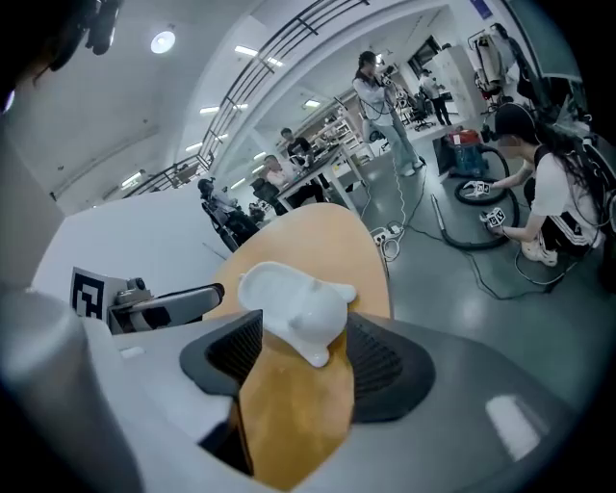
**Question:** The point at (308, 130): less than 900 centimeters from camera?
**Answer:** yes

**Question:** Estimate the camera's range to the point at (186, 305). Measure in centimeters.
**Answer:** approximately 11.6 centimeters

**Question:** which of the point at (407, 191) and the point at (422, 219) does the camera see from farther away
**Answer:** the point at (407, 191)

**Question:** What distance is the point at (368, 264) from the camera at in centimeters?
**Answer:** approximately 18.1 centimeters

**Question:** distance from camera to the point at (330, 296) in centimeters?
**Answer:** approximately 13.9 centimeters

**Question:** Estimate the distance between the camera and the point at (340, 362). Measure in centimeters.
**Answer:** approximately 11.9 centimeters

